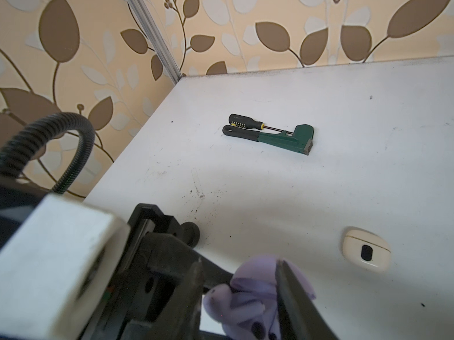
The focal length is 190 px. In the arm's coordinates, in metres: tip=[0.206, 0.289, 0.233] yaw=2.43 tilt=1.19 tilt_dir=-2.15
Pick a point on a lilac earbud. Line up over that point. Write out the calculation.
Lilac earbud: pixel (213, 302)
Spot straight below the gripper: (250, 284)
Gap right in the image: about -0.023 m
Gap up in the image: about -0.008 m
Image right, in the arm's axes = (cos(yaw), sin(yaw)) = (cos(2.43), sin(2.43)) = (-0.757, 0.653)
Image up, in the arm's axes = (-sin(yaw), cos(yaw)) = (-0.653, -0.757)
Move = gap right * image right + gap up * image up = -0.023 * (-0.757, 0.653) + (-0.008) * (-0.653, -0.757) = (0.023, -0.009) m
Goal = tip + move = (0.206, 0.289) + (0.023, -0.009) = (0.229, 0.280) m
Length of the move = sqrt(0.023^2 + (-0.009)^2) = 0.025 m
Lined up before moving (within 0.02 m)? 0.025 >= 0.02, so no
